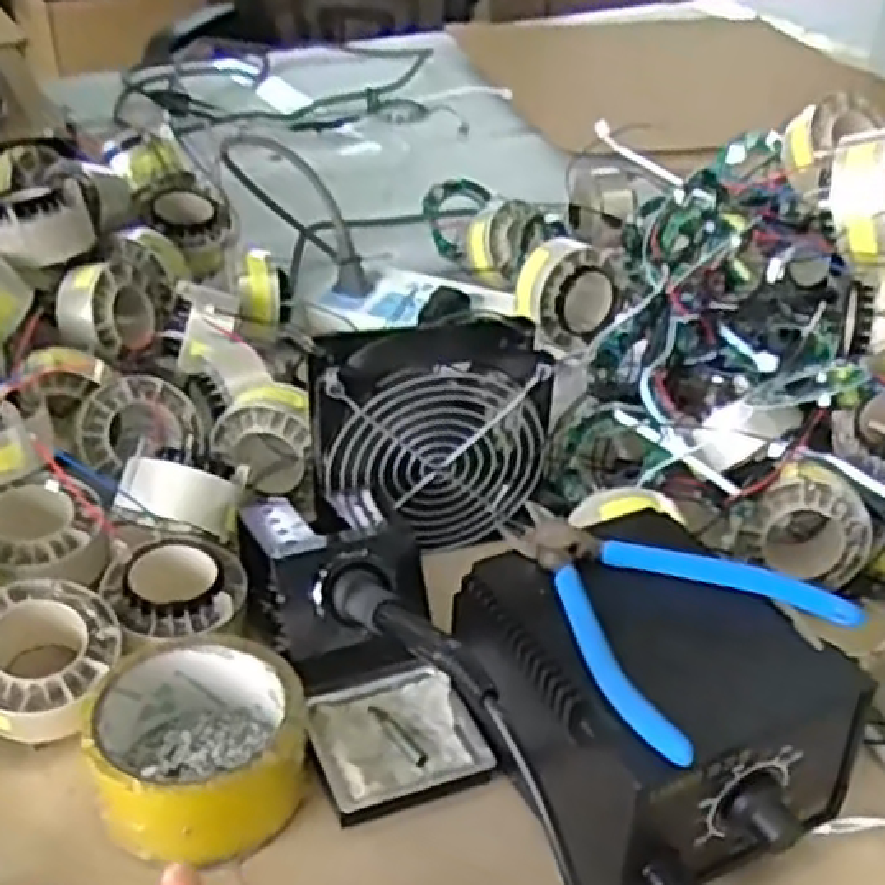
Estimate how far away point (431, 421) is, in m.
0.533
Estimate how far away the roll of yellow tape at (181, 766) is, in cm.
44.9
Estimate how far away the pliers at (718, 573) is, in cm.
43.3
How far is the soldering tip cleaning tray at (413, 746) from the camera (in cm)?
46.9
